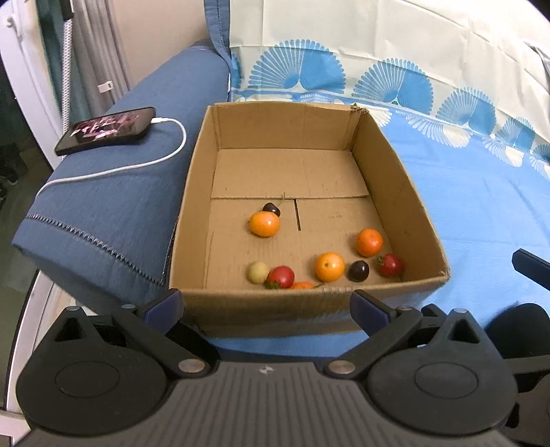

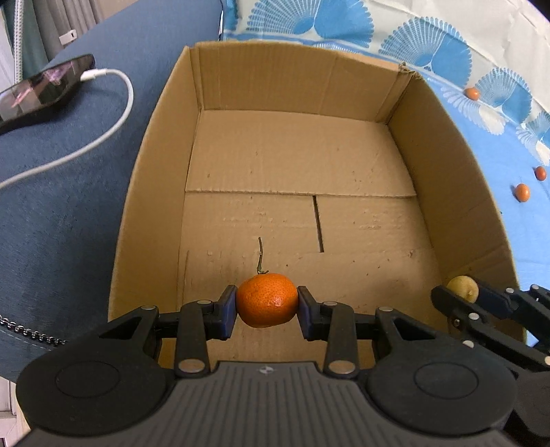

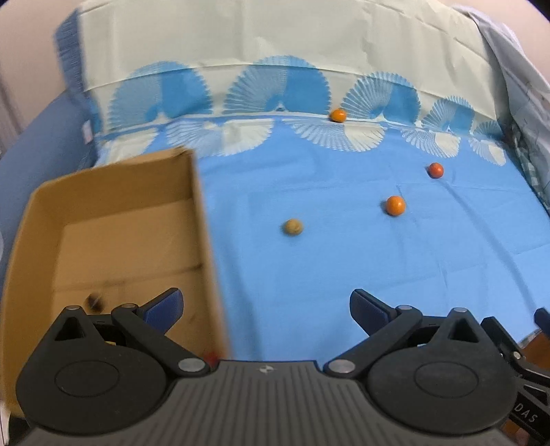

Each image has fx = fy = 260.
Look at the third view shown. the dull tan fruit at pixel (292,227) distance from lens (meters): 0.392
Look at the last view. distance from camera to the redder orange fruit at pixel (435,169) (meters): 0.491
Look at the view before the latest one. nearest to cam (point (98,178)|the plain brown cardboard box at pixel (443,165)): point (98,178)
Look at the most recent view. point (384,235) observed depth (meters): 0.406
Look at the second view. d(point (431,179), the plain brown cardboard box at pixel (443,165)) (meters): 0.025
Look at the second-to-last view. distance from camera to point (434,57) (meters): 0.401
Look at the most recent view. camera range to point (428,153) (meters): 0.558
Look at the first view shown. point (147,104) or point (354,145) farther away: point (354,145)
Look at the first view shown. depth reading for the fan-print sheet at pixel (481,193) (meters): 0.451
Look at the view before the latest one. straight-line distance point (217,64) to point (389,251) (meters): 0.273
